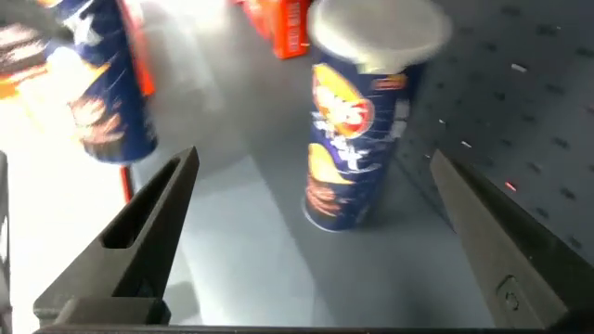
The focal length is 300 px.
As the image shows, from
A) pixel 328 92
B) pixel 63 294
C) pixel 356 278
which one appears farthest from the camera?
pixel 356 278

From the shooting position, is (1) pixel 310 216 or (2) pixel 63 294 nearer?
(2) pixel 63 294

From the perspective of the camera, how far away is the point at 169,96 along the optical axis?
17.19 inches

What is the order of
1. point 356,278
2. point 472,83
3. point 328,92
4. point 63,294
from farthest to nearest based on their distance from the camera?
1. point 356,278
2. point 472,83
3. point 328,92
4. point 63,294

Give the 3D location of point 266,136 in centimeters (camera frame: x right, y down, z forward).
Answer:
(-3.6, -3.8, 39.4)

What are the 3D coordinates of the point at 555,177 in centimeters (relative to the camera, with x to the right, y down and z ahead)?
(17.7, 0.8, 20.7)

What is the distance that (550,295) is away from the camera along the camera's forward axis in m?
0.07

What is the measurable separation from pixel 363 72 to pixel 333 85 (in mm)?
23

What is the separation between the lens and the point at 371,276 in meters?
0.29

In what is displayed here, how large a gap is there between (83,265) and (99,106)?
20.8 cm

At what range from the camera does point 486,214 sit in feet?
0.29

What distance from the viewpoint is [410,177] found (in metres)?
0.34

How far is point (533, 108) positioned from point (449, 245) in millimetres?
163

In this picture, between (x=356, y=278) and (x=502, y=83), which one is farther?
(x=356, y=278)

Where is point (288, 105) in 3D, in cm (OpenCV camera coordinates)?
(-1.0, -8.5, 42.8)

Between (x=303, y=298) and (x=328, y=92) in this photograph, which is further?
(x=303, y=298)

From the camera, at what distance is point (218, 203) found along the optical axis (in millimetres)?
338

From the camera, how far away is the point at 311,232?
1.049 feet

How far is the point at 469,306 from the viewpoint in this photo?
0.922ft

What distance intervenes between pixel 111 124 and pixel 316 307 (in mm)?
237

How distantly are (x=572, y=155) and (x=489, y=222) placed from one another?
0.16 metres

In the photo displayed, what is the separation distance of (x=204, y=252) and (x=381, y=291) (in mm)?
176

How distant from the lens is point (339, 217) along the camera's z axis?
0.926 ft
